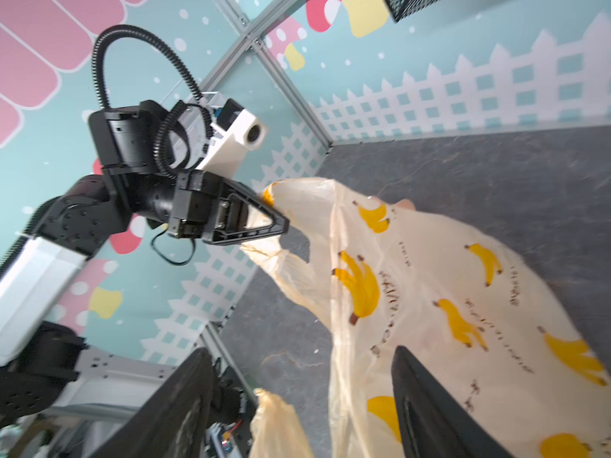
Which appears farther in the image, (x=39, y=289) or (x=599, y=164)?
(x=599, y=164)

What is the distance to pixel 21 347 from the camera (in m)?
0.309

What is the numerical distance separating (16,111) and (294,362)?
74.6 centimetres

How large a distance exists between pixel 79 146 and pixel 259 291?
0.547 metres

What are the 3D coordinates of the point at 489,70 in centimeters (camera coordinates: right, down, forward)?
(35.2, -28.5, 48.3)

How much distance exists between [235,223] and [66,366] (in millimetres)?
322

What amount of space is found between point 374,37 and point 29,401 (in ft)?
2.676

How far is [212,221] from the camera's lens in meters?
0.261

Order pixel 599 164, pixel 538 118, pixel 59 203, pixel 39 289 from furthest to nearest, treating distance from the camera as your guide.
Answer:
1. pixel 538 118
2. pixel 599 164
3. pixel 39 289
4. pixel 59 203

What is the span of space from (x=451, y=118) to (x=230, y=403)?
78.1 cm

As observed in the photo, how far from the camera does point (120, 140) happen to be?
0.259 meters

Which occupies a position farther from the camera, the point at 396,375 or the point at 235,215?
the point at 235,215

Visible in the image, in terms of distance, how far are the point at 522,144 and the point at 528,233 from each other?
185 mm

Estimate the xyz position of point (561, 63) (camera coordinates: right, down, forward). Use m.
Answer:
(0.421, -0.256, 0.417)

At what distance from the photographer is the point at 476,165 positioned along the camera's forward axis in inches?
20.65

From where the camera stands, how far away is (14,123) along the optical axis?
500 millimetres

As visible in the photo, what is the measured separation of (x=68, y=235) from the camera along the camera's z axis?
0.903 ft

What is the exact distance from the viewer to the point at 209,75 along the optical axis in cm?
67.7

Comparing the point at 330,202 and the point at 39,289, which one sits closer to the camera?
the point at 330,202

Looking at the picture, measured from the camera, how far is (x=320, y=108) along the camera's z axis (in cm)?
84.9

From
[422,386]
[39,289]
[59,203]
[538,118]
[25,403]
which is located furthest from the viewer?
[538,118]

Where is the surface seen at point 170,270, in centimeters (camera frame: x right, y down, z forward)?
(-38.9, 11.1, 73.4)

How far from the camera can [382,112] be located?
2.356 feet
